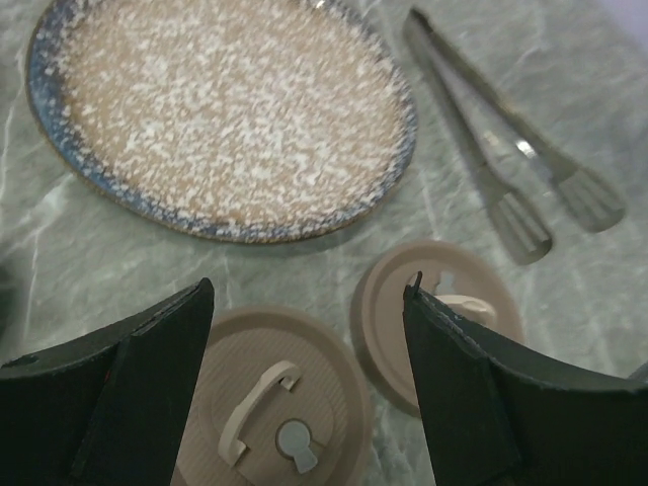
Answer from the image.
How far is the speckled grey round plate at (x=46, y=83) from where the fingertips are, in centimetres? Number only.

22.6

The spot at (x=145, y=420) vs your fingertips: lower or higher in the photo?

lower

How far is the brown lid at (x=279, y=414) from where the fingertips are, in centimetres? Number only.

8.9

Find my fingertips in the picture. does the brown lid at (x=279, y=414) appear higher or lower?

lower

